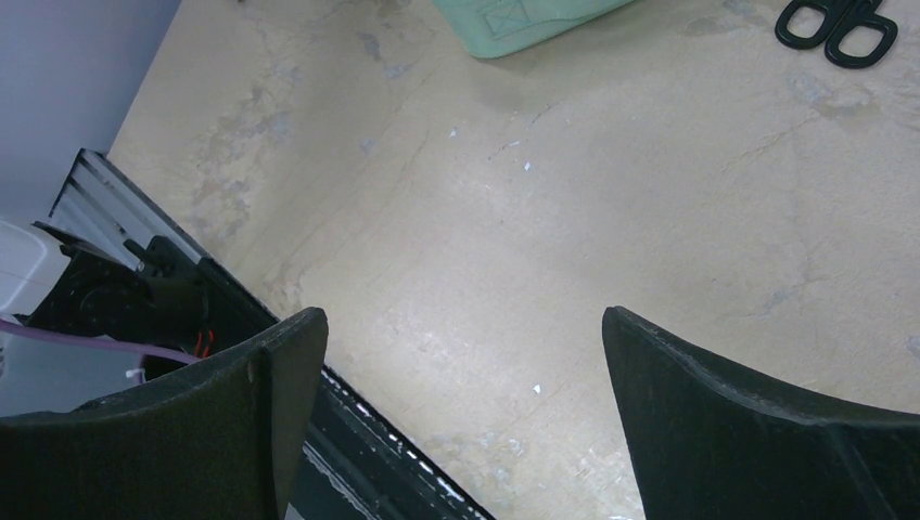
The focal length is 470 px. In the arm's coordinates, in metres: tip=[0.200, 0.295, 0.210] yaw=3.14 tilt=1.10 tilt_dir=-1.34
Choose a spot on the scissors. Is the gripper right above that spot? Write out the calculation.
Scissors: at (834, 31)
Where the gripper would land: (580, 328)
Error right in the picture ~ 0.164 m
Error up in the picture ~ 0.179 m
Picture right, in the arm's axes = (cos(yaw), sin(yaw)) = (cos(3.14), sin(3.14)) = (-1.000, 0.002)
Picture up, in the arm's axes = (-sin(yaw), cos(yaw)) = (-0.002, -1.000)
Move = error right * picture right + error up * picture up = 0.164 * (-1.000, 0.002) + 0.179 * (-0.002, -1.000) = (-0.164, -0.179) m
Target = tip + move = (0.200, 0.295) + (-0.164, -0.179) = (0.036, 0.116) m
Distance to move = sqrt((-0.164)**2 + (-0.179)**2) = 0.243 m
Lined up (within 0.02 m)? 0.243 >= 0.02, so no
